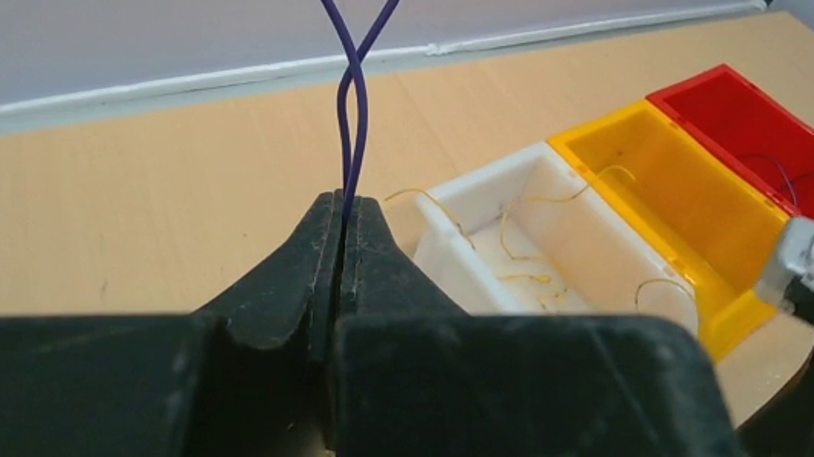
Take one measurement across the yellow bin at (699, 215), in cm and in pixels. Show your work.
True span ≈ 18.0 cm
Opposite edges: (618, 112), (771, 315)
Span in pixels = √((771 − 618)² + (315 − 112)²) = 254 px
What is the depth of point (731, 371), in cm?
42.1
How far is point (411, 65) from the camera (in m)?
0.612
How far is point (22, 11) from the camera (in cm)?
43.7
